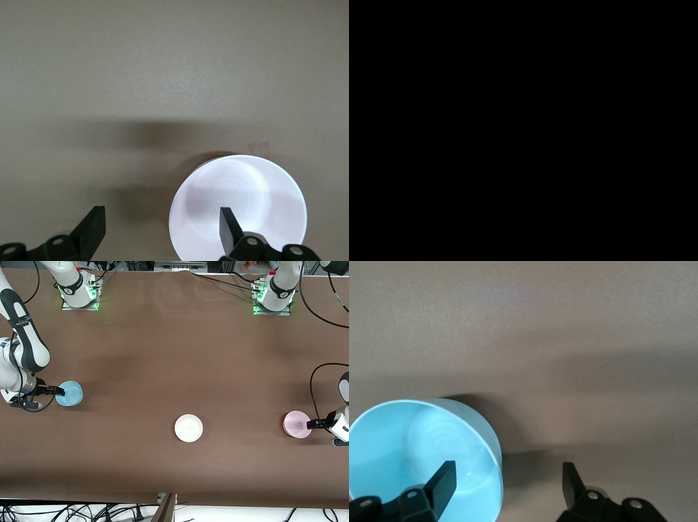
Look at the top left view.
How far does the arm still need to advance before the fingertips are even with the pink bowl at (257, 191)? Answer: Roughly 5.4 centimetres
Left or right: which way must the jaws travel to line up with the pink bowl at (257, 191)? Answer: Right
